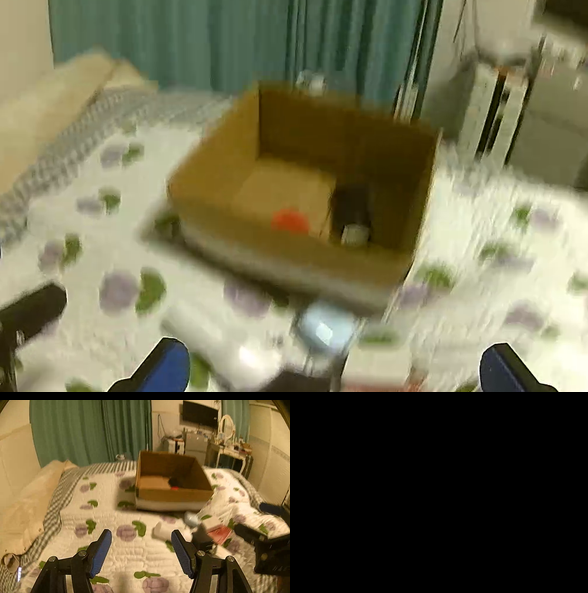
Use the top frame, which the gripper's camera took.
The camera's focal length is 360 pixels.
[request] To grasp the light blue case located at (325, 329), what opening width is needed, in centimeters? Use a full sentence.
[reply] The width of the light blue case located at (325, 329) is 5.4 centimeters.
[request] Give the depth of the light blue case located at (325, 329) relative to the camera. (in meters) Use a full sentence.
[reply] The light blue case located at (325, 329) has a depth from the camera of 0.317 meters.
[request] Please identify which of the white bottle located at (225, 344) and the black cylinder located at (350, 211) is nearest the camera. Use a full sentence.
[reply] Of the two, the white bottle located at (225, 344) and the black cylinder located at (350, 211), the one nearest the camera is the white bottle.
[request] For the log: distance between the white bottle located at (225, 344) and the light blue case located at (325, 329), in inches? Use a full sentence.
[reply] A straight line from the white bottle located at (225, 344) to the light blue case located at (325, 329) would be 3.7 inches long.
